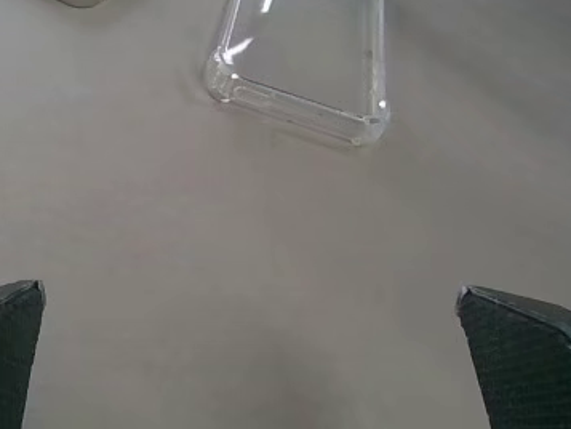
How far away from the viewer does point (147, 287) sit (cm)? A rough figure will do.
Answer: 13 centimeters.
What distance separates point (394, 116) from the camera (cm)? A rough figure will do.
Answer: 21 centimeters.
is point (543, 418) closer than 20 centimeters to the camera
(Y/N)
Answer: Y.
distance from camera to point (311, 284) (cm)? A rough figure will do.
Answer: 15 centimeters.
